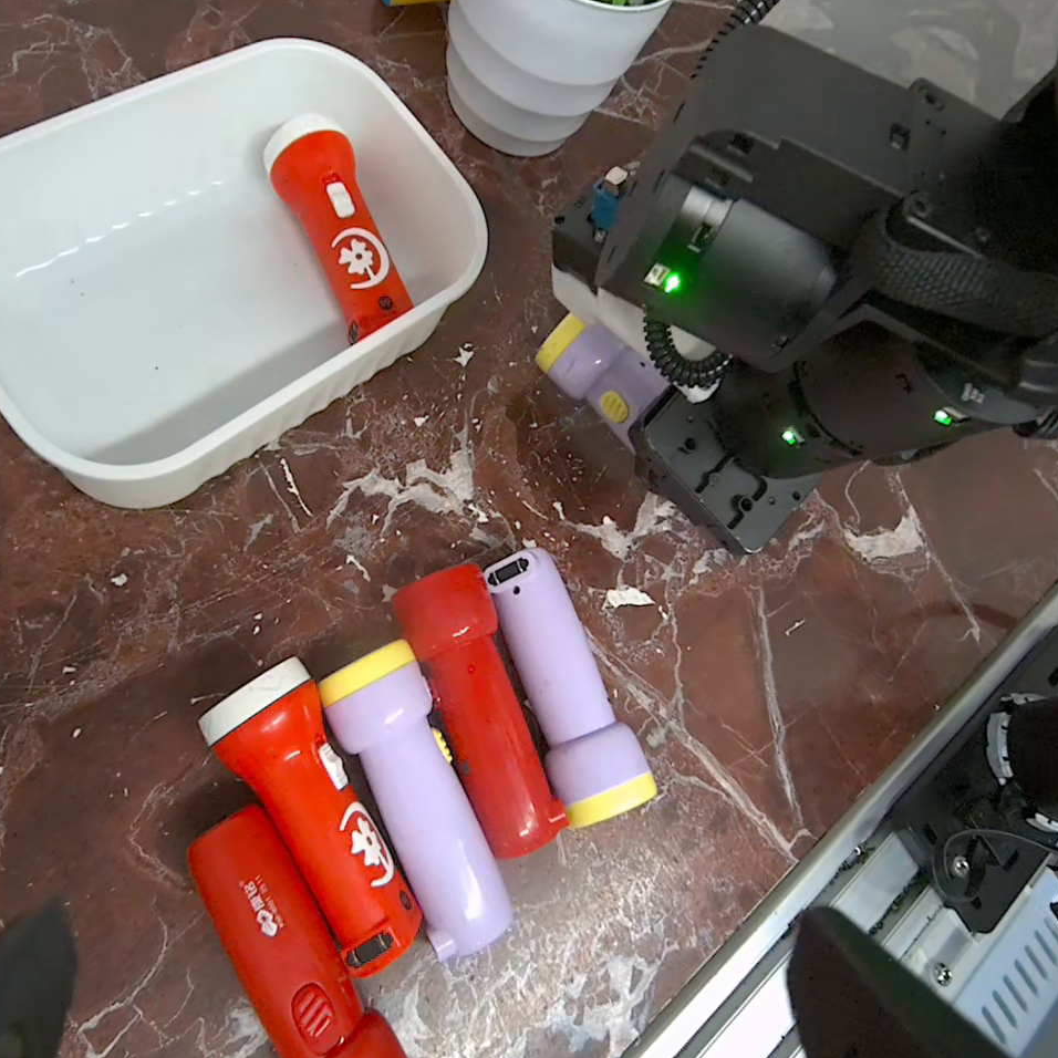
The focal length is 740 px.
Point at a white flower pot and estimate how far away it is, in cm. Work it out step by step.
Pixel: (539, 47)
Edge pixels: (448, 9), (634, 60)
Apparent size = sqrt((634 - 448)**2 + (60 - 9)**2) = 193 px
True size ~ 11.2 cm
Depth = focal length * true size / apparent size = 740 * 11.2 / 193 = 42.9 cm
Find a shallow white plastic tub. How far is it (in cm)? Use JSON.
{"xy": [104, 245], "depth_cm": 38.9}
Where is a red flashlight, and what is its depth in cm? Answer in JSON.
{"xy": [444, 609], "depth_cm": 33.5}
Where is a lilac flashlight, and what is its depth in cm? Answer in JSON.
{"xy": [599, 770], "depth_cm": 32.7}
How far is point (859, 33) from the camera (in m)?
0.626
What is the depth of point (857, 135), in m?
0.179
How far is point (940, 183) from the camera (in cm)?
17.9
